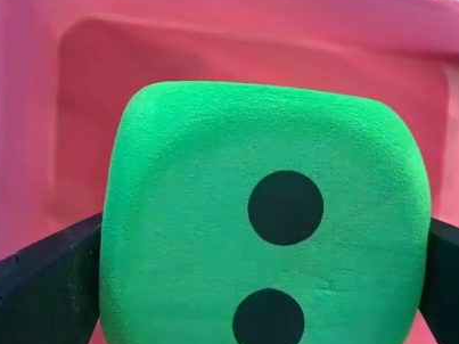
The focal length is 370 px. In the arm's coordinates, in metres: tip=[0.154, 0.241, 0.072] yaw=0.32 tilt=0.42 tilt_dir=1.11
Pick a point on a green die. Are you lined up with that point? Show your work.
Green die: pixel (264, 228)
Spot straight below the gripper: (258, 221)
Error right in the image ≈ -0.009 m
Error up in the image ≈ 0.005 m
Image right, in the arm's axes = (cos(yaw), sin(yaw)) = (cos(0.32), sin(0.32)) = (0.949, 0.315)
Image up, in the arm's axes = (-sin(yaw), cos(yaw)) = (-0.315, 0.949)
Move = error right × image right + error up × image up = -0.009 × (0.949, 0.315) + 0.005 × (-0.315, 0.949) = (-0.010, 0.002) m
Target = tip + move = (0.154, 0.241) + (-0.010, 0.002) = (0.144, 0.243) m
Length of the move = √((-0.010)² + 0.002²) = 0.010 m
Lined up (within 0.02 m)? 0.010 < 0.02, so yes
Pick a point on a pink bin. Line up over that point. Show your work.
Pink bin: pixel (119, 21)
Spot straight below the gripper: (258, 221)
Error right in the image ≈ -0.037 m
Error up in the image ≈ 0.081 m
Image right, in the arm's axes = (cos(yaw), sin(yaw)) = (cos(0.32), sin(0.32)) = (0.949, 0.315)
Image up, in the arm's axes = (-sin(yaw), cos(yaw)) = (-0.315, 0.949)
Move = error right × image right + error up × image up = -0.037 × (0.949, 0.315) + 0.081 × (-0.315, 0.949) = (-0.061, 0.065) m
Target = tip + move = (0.154, 0.241) + (-0.061, 0.065) = (0.093, 0.306) m
Length of the move = √((-0.061)² + 0.065²) = 0.089 m
Lined up before moving (within 0.02 m)? 0.089 ≥ 0.02, so no
